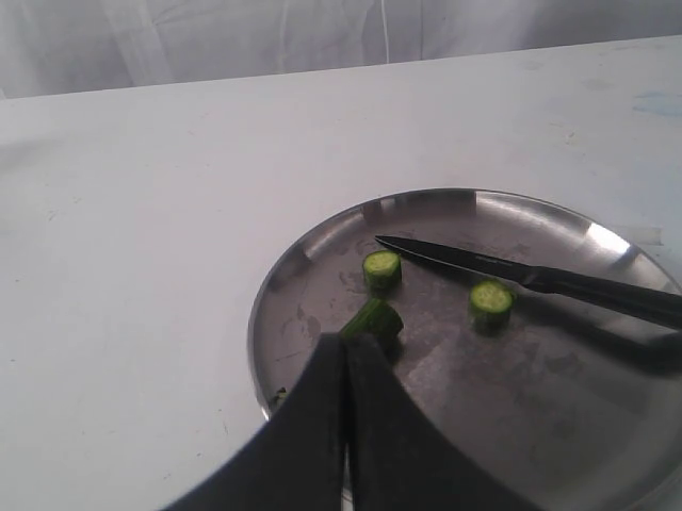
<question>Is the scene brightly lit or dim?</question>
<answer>The scene is fairly dim, with soft, muted light.</answer>
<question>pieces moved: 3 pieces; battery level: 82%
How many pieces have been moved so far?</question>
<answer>3 pieces have been moved so far.</answer>
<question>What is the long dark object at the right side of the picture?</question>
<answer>It is a black knife.</answer>
<question>How far away from the viewer does the vegetable seen at (373, 317) sit (meters)?</question>
<answer>0.304m</answer>
<question>How far does the knife seen at (533, 280) lie from the point of view of this shot (meters)?</question>
<answer>0.329m</answer>
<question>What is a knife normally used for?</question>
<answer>A knife is normally used for cutting or slicing things, such as food.</answer>
